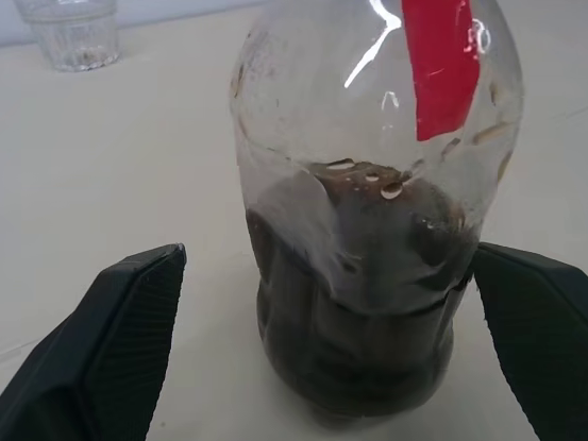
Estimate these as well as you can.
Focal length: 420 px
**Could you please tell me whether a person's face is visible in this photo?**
No, there isn't one.

**Tell me the distance from the viewpoint to the spot at (442, 307). (in millimeters)**
Depth: 97mm.

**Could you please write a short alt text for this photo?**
A gripper's two dark fingers are positioned on either side of a clear container on a pale surface.

**Which is further off, the spot at (42, 18) or the drink at (363, 292)?**
The spot at (42, 18) lies farther out.

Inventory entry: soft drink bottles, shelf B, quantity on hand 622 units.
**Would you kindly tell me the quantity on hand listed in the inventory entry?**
622 units

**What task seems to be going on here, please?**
Grasping a bottle

